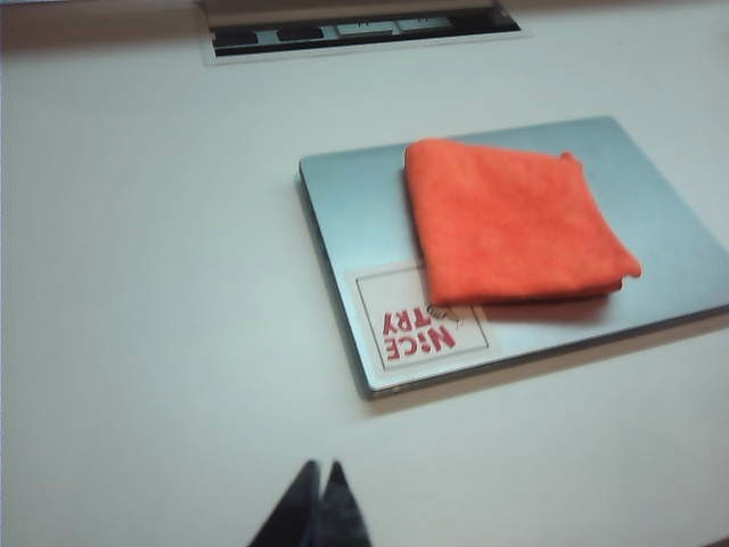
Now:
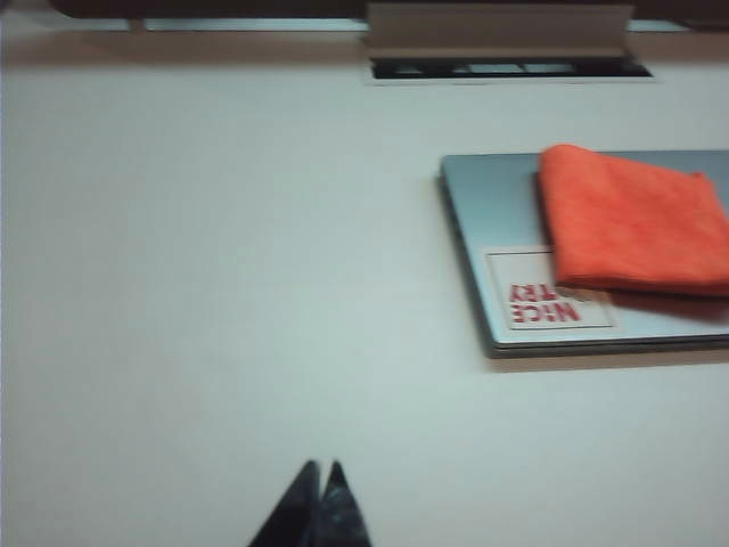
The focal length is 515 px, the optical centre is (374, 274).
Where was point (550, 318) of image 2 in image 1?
[425, 348]
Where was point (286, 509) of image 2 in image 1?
on the gripper
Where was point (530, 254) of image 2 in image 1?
[402, 273]
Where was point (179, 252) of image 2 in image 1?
out of view
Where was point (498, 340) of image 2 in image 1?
[373, 385]
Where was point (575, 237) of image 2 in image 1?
[445, 251]
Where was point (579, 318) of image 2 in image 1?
[454, 343]
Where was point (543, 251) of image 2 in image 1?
[416, 266]
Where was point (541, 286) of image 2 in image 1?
[415, 311]
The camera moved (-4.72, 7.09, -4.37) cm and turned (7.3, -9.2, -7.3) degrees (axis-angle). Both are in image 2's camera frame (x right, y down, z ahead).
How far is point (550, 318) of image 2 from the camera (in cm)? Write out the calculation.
In image 1: (425, 348)
Lens distortion: small
Without the rotation = (425, 348) rotated by (-7.3, 9.2, 7.3) degrees = (498, 431)
Shift in y = 431 - 318 = 113 px
Pixels from centre = 431 - 274 = 157 px
Depth = (focal length * move down - pixels from centre * move ahead) / shift = (515 * 7.09 - 157 * (-4.37)) / 113 = (3651.35 - (-686.09)) / 113 = 4337.44 / 113 = 38.4 cm
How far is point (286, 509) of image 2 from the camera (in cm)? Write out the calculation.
In image 1: it moves with the camera, so can't triangulate
Depth by eye ~ 8.2 cm
